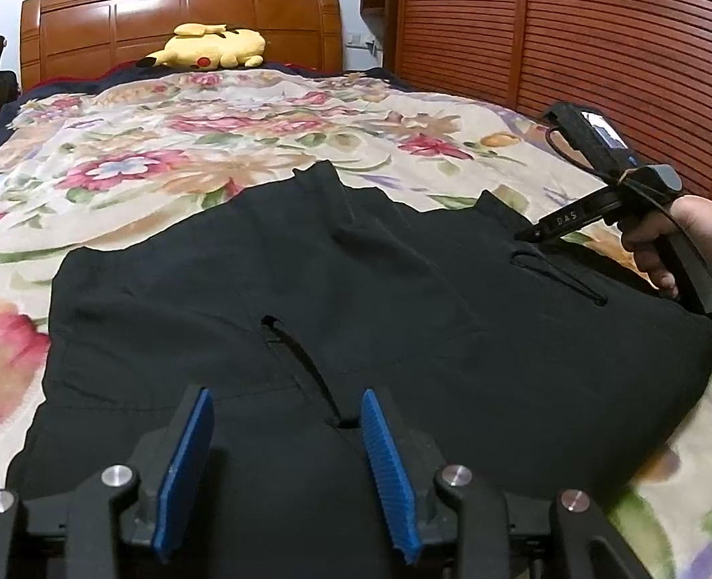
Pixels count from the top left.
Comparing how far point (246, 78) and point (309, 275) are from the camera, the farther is point (246, 78).
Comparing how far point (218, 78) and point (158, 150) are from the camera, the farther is point (218, 78).
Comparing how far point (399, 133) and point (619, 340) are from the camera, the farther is point (399, 133).
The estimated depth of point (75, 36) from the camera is 1171mm.
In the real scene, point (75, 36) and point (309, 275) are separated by 1773mm, point to point.
